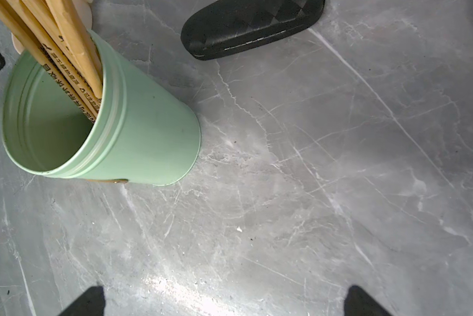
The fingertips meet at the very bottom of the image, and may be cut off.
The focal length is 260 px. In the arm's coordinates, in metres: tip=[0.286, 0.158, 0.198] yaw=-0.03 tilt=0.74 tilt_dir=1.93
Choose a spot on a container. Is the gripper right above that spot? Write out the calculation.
Container: pixel (139, 144)
Where the gripper would land: (276, 246)
Gap right in the image: about -0.096 m
Gap up in the image: about 0.082 m
Image right, in the arm's axes = (cos(yaw), sin(yaw)) = (cos(-0.03), sin(-0.03)) = (1.000, -0.030)
Image up, in the arm's axes = (-sin(yaw), cos(yaw)) = (0.030, 1.000)
Move = gap right * image right + gap up * image up = -0.096 * (1.000, -0.030) + 0.082 * (0.030, 1.000) = (-0.094, 0.085) m
Target = tip + move = (0.286, 0.158) + (-0.094, 0.085) = (0.192, 0.243) m
Distance to move = sqrt((-0.094)^2 + 0.085^2) = 0.127 m
Lined up (within 0.02 m)? 0.127 >= 0.02, so no
